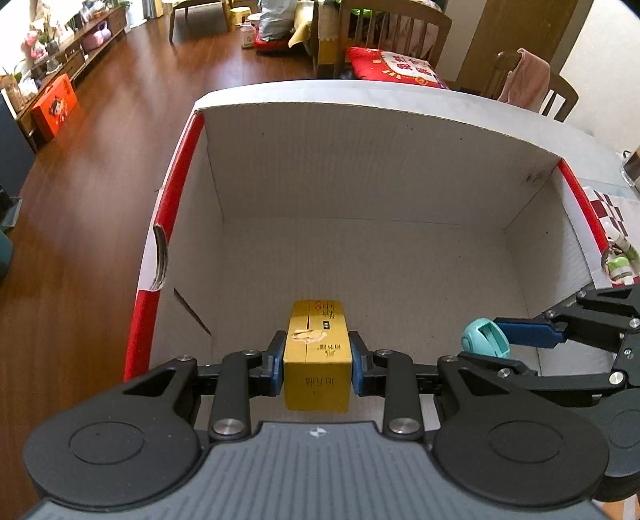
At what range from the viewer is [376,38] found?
4.336 ft

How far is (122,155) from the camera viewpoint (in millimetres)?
1292

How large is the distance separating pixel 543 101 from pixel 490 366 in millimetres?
1187

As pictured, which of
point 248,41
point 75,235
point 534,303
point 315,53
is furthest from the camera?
point 248,41

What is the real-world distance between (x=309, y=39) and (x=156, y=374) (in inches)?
79.06

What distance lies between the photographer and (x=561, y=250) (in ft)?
0.61

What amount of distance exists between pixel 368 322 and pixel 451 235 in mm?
117

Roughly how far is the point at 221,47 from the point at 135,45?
125.8cm

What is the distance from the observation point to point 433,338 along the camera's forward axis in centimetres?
21.0

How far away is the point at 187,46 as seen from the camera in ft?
6.53

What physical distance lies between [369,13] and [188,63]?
1.47m

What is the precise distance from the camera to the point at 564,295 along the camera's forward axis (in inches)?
7.07

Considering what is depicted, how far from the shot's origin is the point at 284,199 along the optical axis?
0.23 meters

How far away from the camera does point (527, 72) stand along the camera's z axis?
0.66 m

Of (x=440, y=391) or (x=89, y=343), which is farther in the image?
(x=89, y=343)

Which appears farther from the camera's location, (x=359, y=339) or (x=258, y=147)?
(x=258, y=147)

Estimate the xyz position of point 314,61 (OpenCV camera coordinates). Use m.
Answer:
(-0.015, -1.324, 1.609)

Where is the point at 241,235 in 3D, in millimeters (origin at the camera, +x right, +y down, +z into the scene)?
(-60, -25, 234)

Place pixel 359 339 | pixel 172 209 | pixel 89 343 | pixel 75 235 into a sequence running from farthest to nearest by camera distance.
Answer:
1. pixel 75 235
2. pixel 89 343
3. pixel 359 339
4. pixel 172 209

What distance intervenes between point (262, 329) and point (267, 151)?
0.397 feet

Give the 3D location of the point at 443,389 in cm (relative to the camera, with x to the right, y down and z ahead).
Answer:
(4.0, 3.9, 8.4)

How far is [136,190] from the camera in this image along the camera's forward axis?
1194mm

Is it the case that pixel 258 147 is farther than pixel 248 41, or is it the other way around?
pixel 248 41
